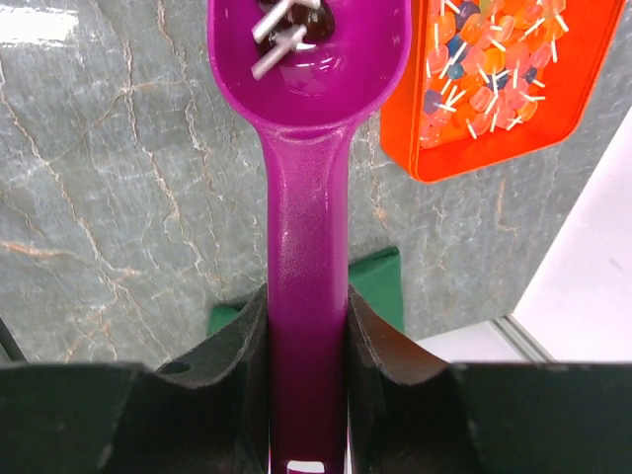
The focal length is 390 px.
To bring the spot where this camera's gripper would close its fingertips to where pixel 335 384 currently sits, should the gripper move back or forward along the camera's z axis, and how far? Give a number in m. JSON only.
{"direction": "back", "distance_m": 0.038}

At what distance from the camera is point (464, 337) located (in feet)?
2.266

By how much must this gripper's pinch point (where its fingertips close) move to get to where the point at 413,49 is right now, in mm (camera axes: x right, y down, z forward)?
(72, -155, 124)

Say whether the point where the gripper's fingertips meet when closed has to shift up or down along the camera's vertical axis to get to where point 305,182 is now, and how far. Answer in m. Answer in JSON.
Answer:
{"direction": "up", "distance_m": 0.036}

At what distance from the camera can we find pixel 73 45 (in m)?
0.241

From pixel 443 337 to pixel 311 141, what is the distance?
653mm

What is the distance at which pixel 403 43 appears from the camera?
10.3cm

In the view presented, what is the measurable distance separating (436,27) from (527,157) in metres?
0.231

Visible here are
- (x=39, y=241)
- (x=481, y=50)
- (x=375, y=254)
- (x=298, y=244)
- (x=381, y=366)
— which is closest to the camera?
(x=381, y=366)

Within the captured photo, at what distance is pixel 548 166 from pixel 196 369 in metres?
0.534

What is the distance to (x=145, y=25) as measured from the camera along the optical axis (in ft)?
0.815

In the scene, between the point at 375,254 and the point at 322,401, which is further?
the point at 375,254

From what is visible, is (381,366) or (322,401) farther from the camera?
(322,401)

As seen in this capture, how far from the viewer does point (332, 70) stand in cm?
12.1

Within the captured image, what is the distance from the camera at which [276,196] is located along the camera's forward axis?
107 millimetres

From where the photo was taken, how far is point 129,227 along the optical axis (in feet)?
1.077

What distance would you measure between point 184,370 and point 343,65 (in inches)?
3.87

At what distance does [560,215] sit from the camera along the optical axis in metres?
0.563

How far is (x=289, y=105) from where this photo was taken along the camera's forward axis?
0.381 ft

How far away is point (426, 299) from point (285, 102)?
496 mm

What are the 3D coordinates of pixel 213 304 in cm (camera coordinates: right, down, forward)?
(-10.9, 7.2, 41.8)

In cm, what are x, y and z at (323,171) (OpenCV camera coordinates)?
(0.2, -1.8, 10.5)

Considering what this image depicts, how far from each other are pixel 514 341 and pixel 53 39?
0.755 metres

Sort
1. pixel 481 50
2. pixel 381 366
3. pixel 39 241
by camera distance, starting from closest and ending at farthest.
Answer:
pixel 381 366
pixel 39 241
pixel 481 50

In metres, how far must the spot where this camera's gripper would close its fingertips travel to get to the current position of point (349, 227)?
0.277

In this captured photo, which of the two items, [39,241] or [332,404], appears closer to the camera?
[332,404]

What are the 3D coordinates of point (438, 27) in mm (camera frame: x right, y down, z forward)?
(101, -171, 310)
